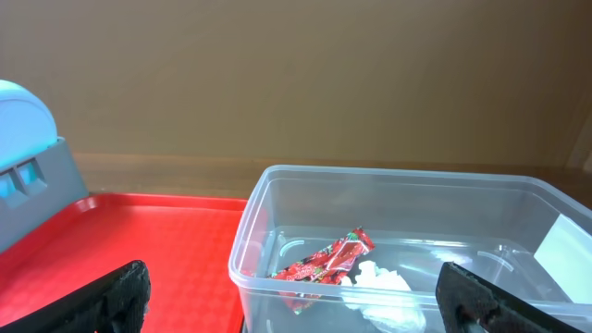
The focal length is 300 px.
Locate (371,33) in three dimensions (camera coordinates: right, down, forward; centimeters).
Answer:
(13.5, -22.8, 51.9)

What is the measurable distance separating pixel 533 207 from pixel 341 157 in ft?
1.122

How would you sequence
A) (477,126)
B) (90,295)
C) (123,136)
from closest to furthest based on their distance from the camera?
(90,295) → (477,126) → (123,136)

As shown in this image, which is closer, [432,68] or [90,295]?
[90,295]

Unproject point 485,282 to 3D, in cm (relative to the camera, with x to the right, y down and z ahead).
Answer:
(4.9, 3.0, 7.7)

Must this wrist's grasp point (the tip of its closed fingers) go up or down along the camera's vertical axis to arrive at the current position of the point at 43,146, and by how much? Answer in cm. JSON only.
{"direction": "up", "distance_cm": 6.0}

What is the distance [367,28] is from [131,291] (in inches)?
21.21

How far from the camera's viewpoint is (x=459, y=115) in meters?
0.568

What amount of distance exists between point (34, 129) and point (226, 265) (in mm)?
306

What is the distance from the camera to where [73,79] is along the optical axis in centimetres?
58.4

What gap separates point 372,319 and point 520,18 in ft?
1.825

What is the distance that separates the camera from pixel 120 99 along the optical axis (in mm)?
597

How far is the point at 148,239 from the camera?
39.0cm

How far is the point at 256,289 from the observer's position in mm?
199

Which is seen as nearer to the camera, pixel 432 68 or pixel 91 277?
pixel 91 277

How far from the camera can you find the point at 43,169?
404 millimetres

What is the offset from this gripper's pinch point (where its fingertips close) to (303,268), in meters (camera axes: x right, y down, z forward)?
(0.011, 0.075, 0.225)

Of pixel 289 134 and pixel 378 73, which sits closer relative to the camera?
pixel 378 73

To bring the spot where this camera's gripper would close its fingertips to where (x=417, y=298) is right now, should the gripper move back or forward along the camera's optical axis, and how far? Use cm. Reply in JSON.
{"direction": "forward", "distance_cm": 9.8}

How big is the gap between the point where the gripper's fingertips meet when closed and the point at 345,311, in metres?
0.133

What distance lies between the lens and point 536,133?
57.4cm

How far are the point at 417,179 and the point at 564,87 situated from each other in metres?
0.424

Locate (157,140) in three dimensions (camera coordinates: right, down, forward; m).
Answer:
(-0.285, -0.053, 0.630)

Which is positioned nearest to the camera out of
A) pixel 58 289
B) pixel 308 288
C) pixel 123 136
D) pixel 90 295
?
pixel 90 295

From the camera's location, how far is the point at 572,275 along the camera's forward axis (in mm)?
279

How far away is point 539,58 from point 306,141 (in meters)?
0.435

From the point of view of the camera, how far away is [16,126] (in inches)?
14.10
